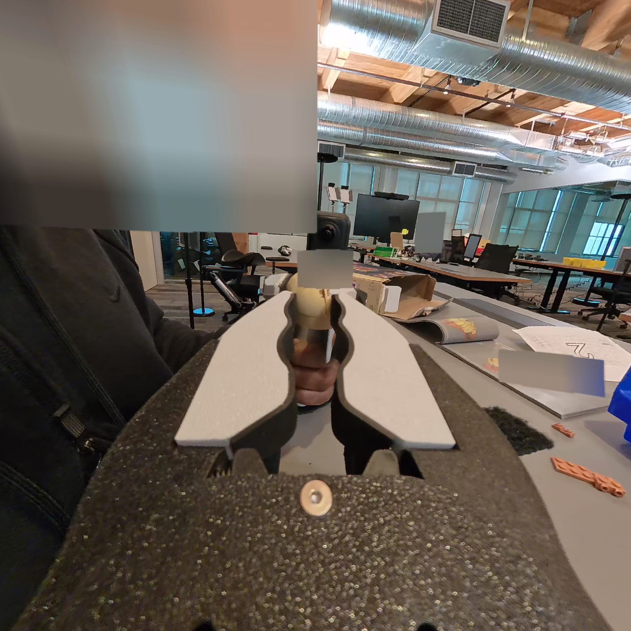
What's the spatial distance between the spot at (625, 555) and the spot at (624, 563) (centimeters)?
The distance is about 0.7 centimeters.
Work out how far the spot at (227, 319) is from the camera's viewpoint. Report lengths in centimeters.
Roughly 286.4 centimeters.
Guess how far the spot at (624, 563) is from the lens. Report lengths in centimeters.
Roughly 16.2 centimeters.
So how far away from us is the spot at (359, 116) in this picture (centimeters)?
Roughly 450.3 centimeters from the viewpoint.
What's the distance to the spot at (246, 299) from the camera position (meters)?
That's 2.306 meters.
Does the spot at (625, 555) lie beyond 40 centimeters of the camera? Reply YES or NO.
NO
